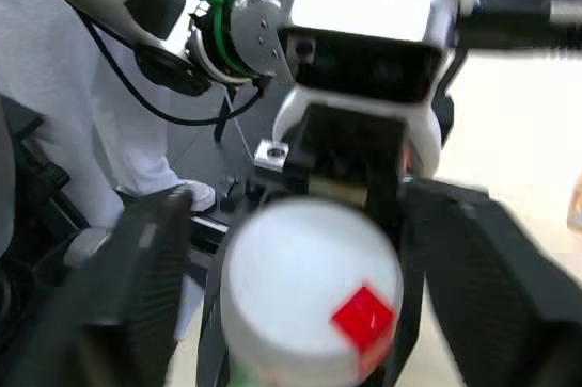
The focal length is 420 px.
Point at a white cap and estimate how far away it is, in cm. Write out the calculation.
Position in the image: (313, 276)
Endpoints: (223, 274), (395, 320)
Size in the image = sqrt((395 - 223)**2 + (320 - 274)**2) = 178 px
Actual size ~ 3.7 cm
Distance from the camera = focal length * actual size / size in the image = 420 * 3.7 / 178 = 8.7 cm
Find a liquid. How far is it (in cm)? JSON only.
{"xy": [581, 205], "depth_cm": 32.4}
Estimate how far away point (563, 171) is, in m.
0.368
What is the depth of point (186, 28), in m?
0.314
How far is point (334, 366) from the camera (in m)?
0.081
